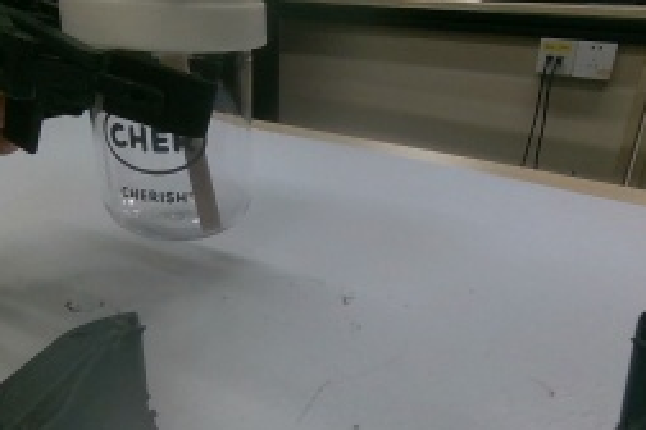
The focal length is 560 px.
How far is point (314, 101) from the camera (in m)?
1.696
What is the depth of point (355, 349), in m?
0.235
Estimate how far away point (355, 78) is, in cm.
159.8
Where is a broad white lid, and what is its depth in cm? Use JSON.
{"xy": [157, 24], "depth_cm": 21.2}
